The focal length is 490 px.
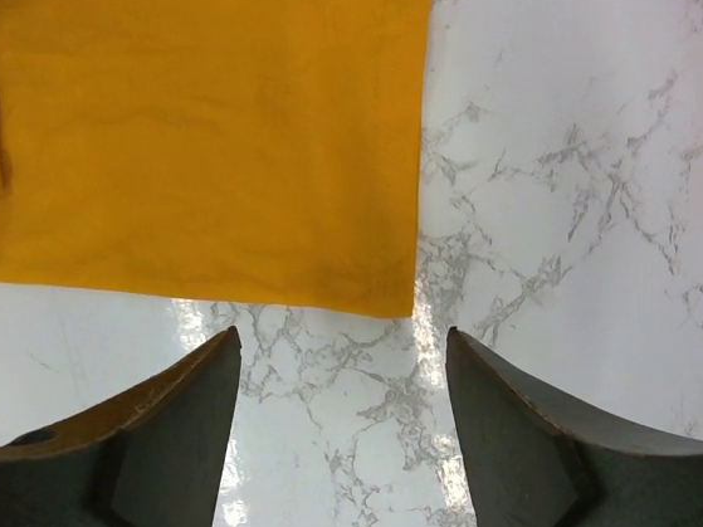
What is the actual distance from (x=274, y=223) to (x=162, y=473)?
0.498 ft

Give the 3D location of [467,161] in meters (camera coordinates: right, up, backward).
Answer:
(0.054, 0.047, -0.230)

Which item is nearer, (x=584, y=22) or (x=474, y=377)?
(x=474, y=377)

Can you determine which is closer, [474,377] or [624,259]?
[474,377]

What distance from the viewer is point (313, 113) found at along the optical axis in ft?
0.742

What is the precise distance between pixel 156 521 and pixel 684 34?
285 mm

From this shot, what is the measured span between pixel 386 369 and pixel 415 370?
0.014 m

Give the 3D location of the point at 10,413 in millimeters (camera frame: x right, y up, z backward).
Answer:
(-162, -71, -228)

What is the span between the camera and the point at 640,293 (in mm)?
233

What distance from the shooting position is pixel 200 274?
0.227m

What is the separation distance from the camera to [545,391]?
9.6 centimetres

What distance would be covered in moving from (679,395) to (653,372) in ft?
0.057

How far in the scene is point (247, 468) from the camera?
0.231 metres

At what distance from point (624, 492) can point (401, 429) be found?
18.6 cm

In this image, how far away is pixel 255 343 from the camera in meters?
0.230

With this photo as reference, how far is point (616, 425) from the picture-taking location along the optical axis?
0.079 meters

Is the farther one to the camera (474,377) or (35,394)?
(35,394)

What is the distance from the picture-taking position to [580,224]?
0.232 meters

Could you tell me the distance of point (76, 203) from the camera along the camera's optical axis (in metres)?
0.224

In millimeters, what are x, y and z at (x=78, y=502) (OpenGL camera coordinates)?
(-34, -30, -60)

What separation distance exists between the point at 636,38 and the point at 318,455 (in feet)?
0.811
